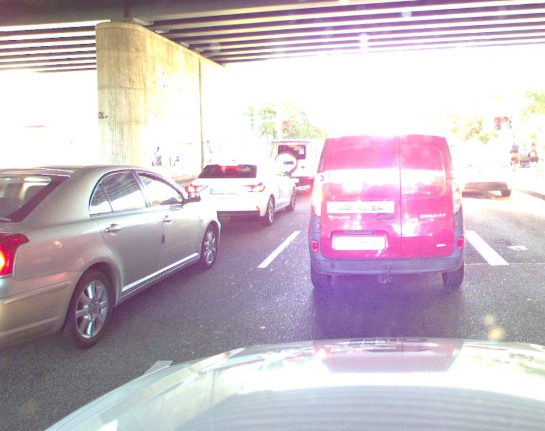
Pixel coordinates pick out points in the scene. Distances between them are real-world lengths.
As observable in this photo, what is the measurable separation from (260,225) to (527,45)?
12436 mm

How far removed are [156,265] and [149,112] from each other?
9.30 meters

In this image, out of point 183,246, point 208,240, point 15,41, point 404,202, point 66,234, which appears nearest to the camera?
point 66,234

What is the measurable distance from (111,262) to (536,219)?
28.3ft

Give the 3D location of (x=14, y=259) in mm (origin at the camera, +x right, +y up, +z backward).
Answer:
(-1626, -253, -3748)

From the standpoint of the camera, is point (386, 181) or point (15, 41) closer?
point (386, 181)

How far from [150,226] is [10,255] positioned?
1.65m

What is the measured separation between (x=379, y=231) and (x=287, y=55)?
48.7ft

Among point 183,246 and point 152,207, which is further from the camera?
point 183,246

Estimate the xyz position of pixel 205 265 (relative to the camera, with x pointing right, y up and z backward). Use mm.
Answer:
(-802, -623, -6980)

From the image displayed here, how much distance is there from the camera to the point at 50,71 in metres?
23.6

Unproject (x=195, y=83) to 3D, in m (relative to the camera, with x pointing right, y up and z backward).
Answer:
(-2.43, 4.39, -16.87)

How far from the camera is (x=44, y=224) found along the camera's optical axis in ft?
13.3

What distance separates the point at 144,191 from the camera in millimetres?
5573

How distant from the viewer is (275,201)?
11.0m

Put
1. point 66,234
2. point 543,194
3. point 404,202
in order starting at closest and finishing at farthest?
point 66,234, point 404,202, point 543,194

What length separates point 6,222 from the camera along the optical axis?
393 centimetres

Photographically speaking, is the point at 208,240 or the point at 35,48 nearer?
the point at 208,240

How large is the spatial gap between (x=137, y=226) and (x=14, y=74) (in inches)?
890

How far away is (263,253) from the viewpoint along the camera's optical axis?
7.85 meters

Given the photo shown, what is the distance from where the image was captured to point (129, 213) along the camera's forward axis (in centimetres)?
506

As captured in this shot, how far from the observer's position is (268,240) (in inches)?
351

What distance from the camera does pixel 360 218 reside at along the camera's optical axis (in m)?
5.14
